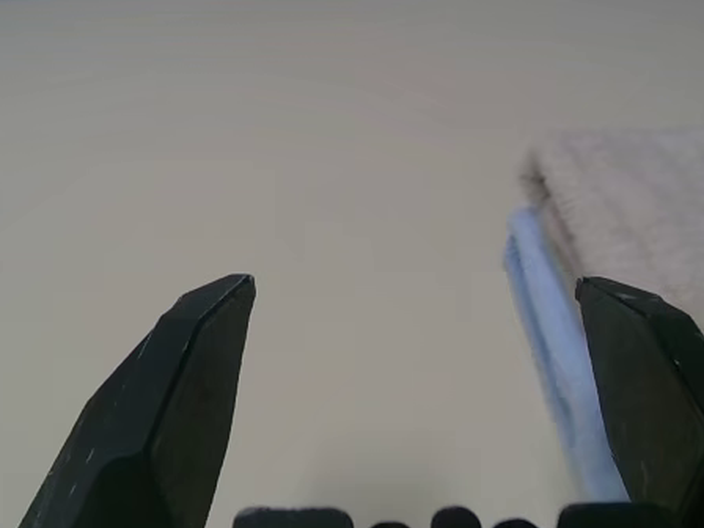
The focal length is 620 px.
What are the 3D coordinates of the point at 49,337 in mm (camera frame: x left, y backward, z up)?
(142, -291, -35)

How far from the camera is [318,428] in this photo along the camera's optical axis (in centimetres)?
23.9

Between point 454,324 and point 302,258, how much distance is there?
9.6 centimetres

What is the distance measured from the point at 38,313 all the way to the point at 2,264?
0.207ft

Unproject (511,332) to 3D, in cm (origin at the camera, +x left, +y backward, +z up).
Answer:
(-7.2, -28.0, -3.1)

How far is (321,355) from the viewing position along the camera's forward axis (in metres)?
0.272

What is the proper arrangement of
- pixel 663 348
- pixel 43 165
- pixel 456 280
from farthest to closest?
pixel 43 165 > pixel 456 280 > pixel 663 348

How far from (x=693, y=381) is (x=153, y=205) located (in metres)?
0.358

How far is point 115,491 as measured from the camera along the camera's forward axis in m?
0.084

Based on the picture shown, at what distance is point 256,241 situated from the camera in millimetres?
355

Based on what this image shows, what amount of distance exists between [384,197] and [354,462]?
0.198m

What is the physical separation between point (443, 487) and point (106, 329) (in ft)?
0.574

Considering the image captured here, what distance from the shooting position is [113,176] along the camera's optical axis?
0.433 metres

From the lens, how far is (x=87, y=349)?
28.2cm

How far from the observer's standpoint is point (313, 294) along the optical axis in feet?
1.017

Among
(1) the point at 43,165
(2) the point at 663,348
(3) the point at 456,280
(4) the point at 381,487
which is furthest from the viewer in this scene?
(1) the point at 43,165

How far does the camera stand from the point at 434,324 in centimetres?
28.7

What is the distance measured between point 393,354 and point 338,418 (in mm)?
43

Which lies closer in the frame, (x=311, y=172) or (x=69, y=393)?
(x=69, y=393)

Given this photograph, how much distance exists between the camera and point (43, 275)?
33.7cm

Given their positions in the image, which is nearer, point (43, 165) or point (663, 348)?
point (663, 348)

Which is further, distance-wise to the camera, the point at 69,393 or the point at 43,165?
the point at 43,165

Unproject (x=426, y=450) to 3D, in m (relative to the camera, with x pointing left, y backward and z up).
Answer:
(-0.027, -0.228, -0.068)
